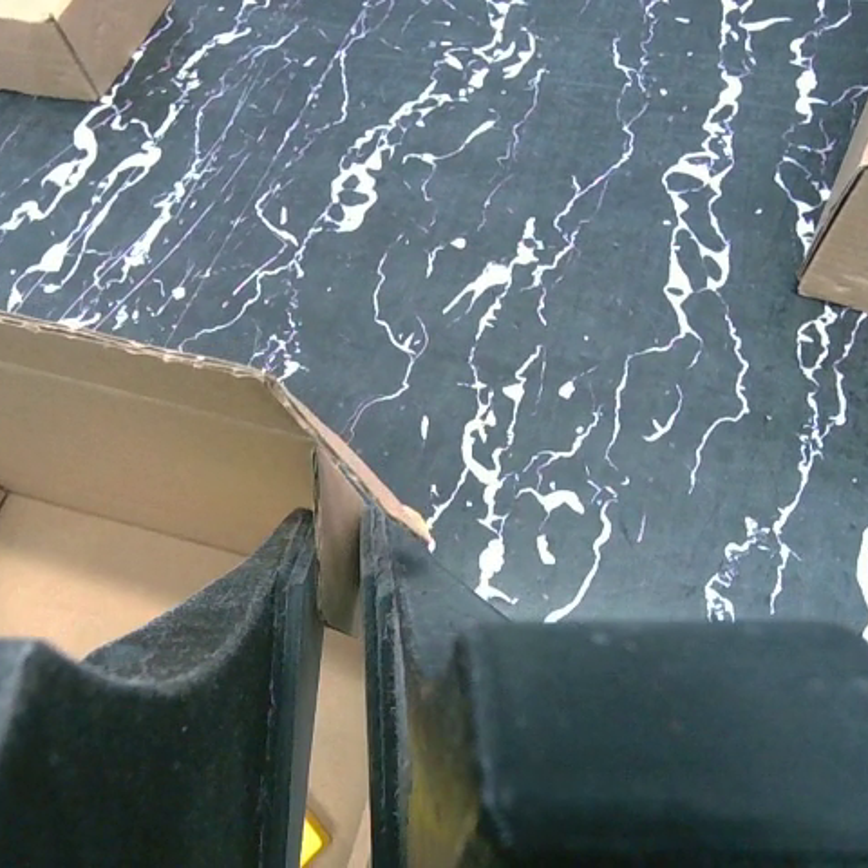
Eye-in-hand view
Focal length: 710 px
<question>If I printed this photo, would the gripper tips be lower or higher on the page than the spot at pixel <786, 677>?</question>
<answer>Higher.</answer>
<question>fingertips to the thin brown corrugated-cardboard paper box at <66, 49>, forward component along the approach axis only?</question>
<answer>33.5 cm.</answer>
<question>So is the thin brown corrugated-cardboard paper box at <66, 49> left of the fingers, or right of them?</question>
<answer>Left.</answer>
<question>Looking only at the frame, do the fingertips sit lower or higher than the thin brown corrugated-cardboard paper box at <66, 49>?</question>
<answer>Lower.</answer>
